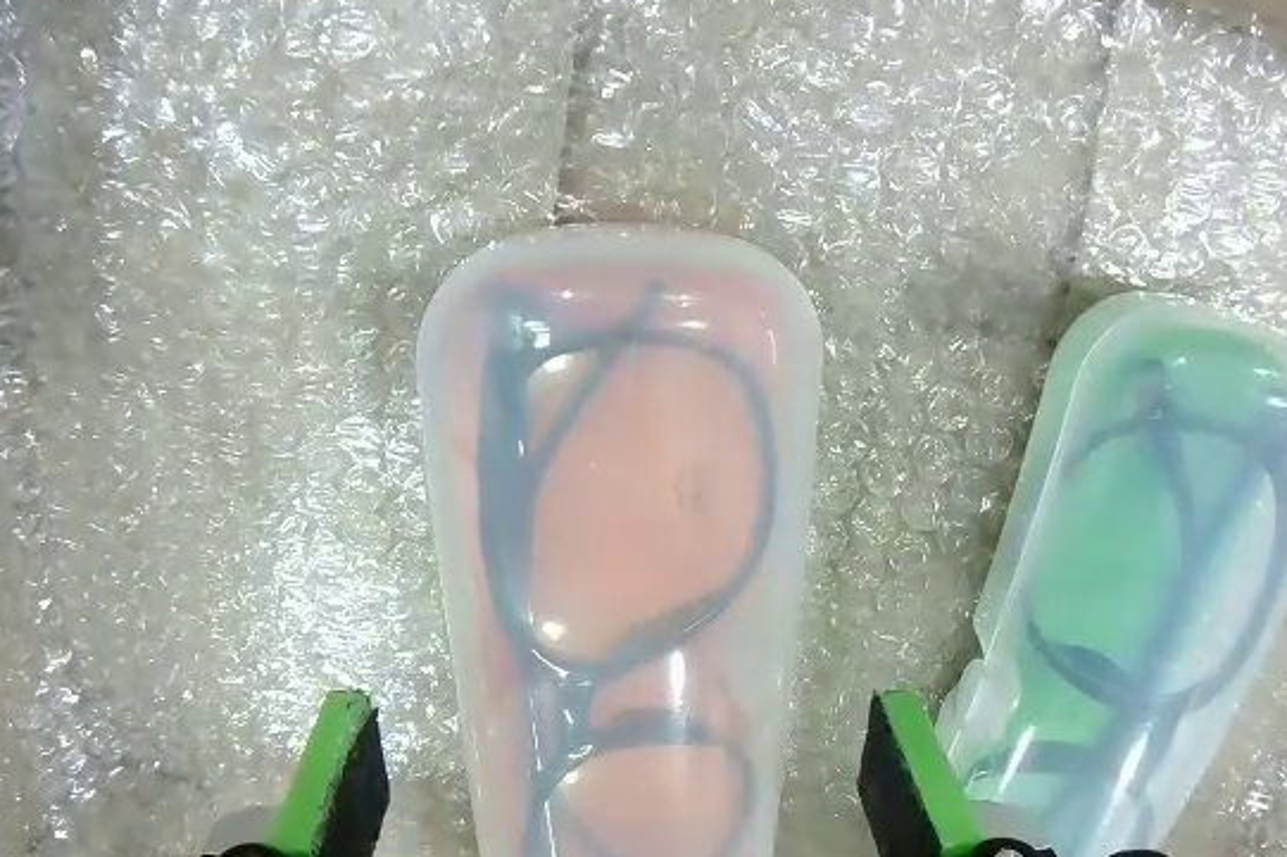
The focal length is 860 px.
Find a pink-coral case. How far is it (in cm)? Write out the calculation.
Position in the image: (617, 598)
Edges: (446, 610), (798, 610)
Size in the image = 798 − 446 = 352 px
Actual size ≈ 6.8 cm
Distance from the camera = focal length × actual size ÷ size in the image = 860 × 6.8 ÷ 352 = 16.6 cm
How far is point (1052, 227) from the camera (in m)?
0.136
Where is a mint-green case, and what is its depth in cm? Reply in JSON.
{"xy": [1171, 553], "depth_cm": 14.0}
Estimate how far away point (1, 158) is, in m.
0.116
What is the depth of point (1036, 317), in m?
0.143
